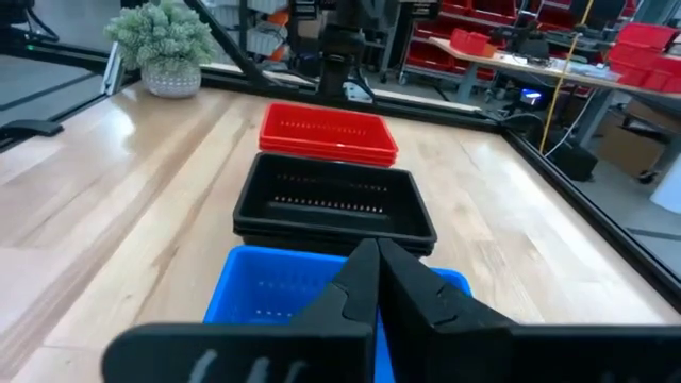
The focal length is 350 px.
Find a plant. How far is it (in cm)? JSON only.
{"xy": [160, 32], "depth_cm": 50.0}
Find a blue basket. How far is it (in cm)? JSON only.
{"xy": [272, 278], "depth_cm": 22.6}
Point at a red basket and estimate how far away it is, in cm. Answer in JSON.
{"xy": [334, 134], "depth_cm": 46.4}
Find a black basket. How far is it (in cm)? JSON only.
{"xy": [311, 200], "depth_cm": 35.9}
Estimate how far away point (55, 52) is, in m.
0.636
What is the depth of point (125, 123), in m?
0.479
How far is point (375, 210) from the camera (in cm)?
36.8
